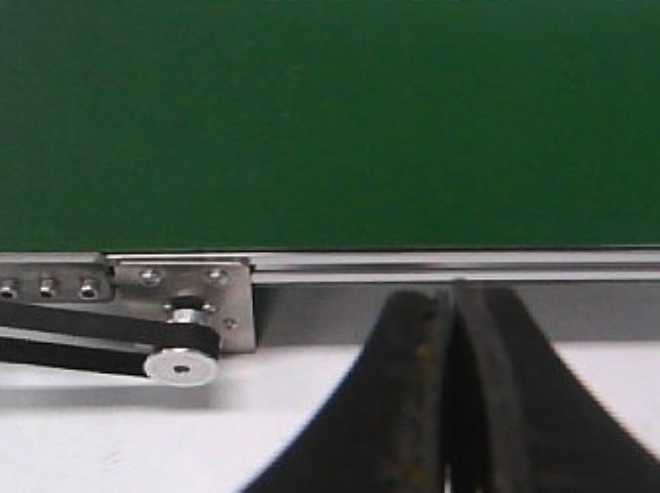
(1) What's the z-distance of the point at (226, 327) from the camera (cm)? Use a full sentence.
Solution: The camera sees the point at (226, 327) at a depth of 40.2 centimeters.
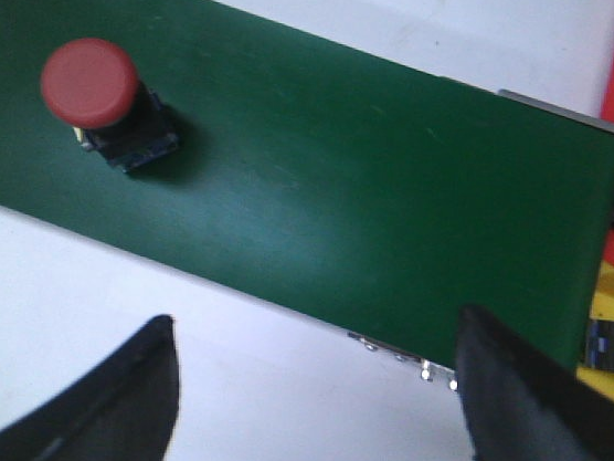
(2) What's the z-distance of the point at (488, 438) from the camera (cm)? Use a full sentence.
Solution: The camera sees the point at (488, 438) at a depth of 9.9 centimeters.
